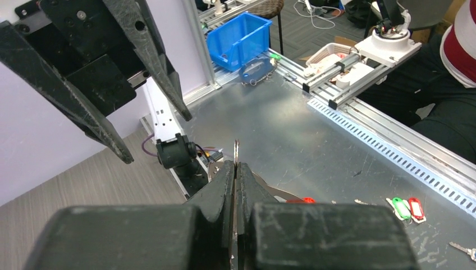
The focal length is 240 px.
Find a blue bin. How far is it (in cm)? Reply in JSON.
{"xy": [250, 40], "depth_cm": 91.0}
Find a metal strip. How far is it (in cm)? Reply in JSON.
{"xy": [442, 185], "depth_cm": 54.1}
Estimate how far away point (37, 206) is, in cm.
68.4
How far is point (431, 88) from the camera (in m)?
0.789
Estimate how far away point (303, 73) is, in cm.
86.0
